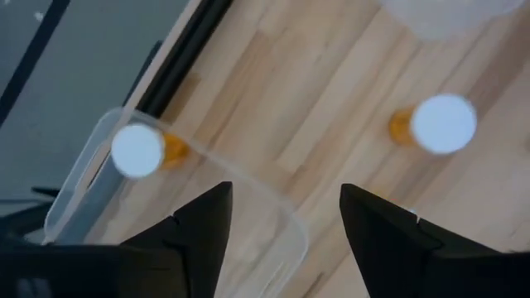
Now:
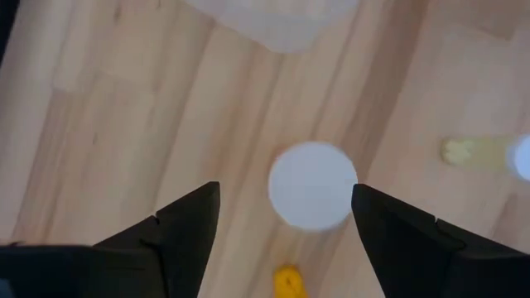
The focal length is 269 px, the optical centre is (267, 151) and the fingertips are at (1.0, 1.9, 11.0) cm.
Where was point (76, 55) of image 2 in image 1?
[278, 9]
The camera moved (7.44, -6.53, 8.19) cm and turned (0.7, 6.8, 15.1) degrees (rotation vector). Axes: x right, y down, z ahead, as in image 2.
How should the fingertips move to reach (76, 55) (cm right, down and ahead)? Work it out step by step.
In image 1: (278, 9)
Lens distortion: small
With the camera's turn undone = (278, 9) rotated by (-0.7, -6.8, -15.1) degrees = (209, 18)
Parallax in x = 209 - 76 = 133 px
Pixels from centre = 209 - 267 = -58 px
Depth = (focal length * move right - pixels from centre * move ahead) / parallax = (269 * 7.44 - (-58) * 8.19) / 133 = (2001.36 - (-475.02)) / 133 = 2476.38 / 133 = 18.6 cm
Right of the camera: about -13.4 cm
Down from the camera: about -6.8 cm
Offset = (right, down, depth) - fingertips = (-13.4, -6.8, 18.6) - (1.0, 1.9, 11.0) = (-14.4, -8.7, 7.6) cm
Would the fingertips close on that exact spot? no
